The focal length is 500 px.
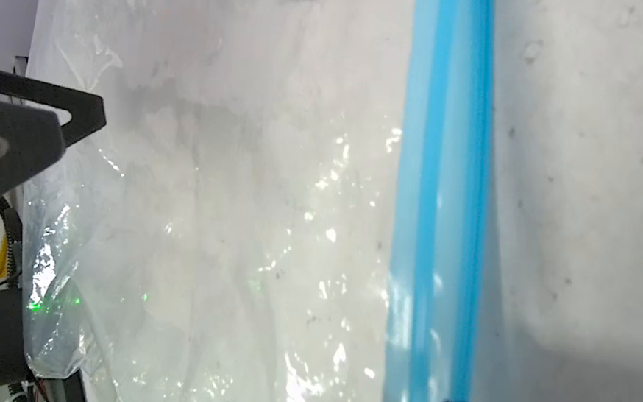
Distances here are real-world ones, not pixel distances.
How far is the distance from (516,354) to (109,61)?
0.282 m

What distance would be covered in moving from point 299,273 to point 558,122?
9.0 centimetres

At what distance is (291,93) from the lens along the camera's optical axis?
0.161m

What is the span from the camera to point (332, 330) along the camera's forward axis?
0.148m

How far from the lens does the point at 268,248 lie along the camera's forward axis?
172mm

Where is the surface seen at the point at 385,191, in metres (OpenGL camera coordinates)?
(0.017, 0.003, -0.130)

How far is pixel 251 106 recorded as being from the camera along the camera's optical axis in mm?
180

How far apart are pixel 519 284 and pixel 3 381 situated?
37.0 centimetres

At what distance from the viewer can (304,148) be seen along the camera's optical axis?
15.6 centimetres

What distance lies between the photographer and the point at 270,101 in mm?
170

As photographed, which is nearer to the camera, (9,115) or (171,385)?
(9,115)

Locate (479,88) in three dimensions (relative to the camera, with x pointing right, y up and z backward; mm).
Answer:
(34, 23, -105)

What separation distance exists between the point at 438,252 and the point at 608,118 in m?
0.044

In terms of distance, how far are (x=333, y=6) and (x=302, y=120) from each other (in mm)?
34

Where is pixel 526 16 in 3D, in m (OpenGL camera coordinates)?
(0.043, 0.036, -0.098)

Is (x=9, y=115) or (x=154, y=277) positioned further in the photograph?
(x=154, y=277)

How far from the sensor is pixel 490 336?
10.9cm

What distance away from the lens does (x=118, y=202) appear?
28.4 cm

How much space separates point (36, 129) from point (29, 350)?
0.245m

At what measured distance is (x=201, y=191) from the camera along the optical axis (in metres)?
0.208
